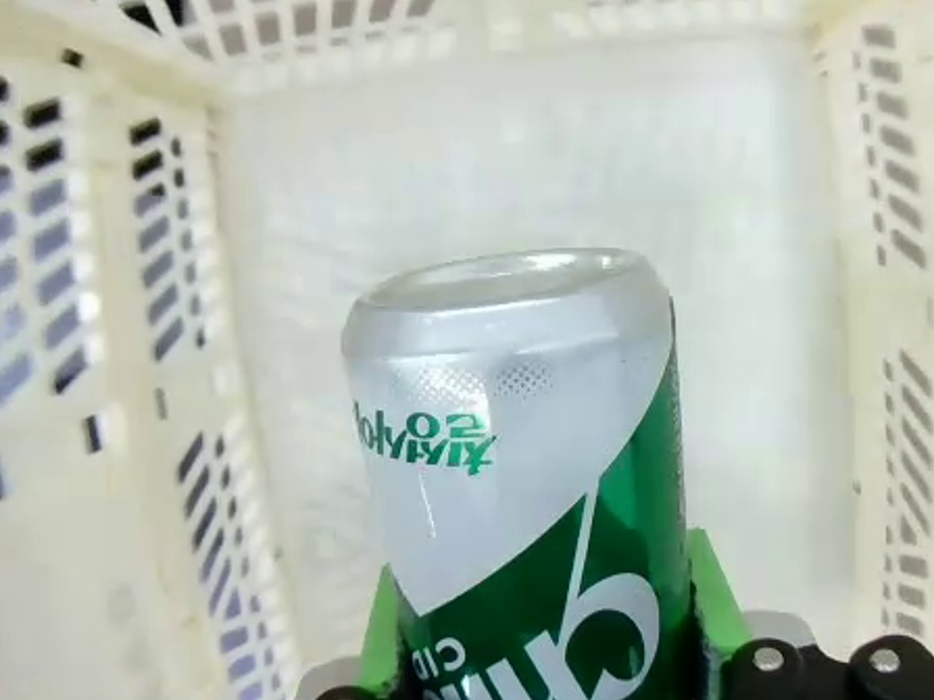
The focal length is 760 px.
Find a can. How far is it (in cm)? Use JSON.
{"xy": [513, 378], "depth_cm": 9.6}
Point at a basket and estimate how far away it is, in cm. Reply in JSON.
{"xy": [157, 103], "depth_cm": 21.6}
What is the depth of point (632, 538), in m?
0.105
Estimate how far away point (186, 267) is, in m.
0.236
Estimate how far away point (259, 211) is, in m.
0.275
